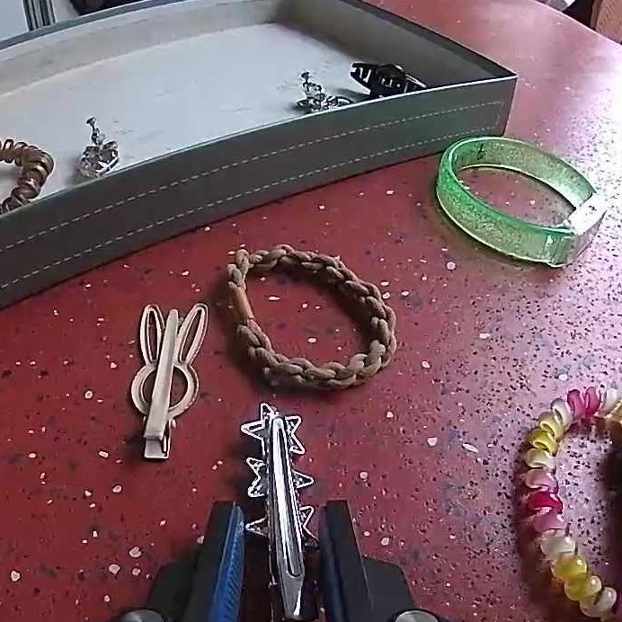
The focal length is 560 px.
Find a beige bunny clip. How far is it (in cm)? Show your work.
Location: (169, 382)
Endpoints: (133, 376), (199, 385)
Apparent size = √((199 - 133)² + (385 - 376)²) = 67 px
Actual size ≈ 2.0 cm
Depth = focal length × actual size / apparent size = 560 × 2.0 / 67 = 16.7 cm
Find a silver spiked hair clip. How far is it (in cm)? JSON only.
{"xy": [279, 494], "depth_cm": 13.0}
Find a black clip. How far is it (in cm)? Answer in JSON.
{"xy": [389, 78], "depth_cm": 24.3}
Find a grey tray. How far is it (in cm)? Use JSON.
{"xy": [127, 217], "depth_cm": 17.6}
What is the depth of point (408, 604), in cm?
8.4
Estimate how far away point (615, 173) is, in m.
0.24
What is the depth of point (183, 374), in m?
0.16
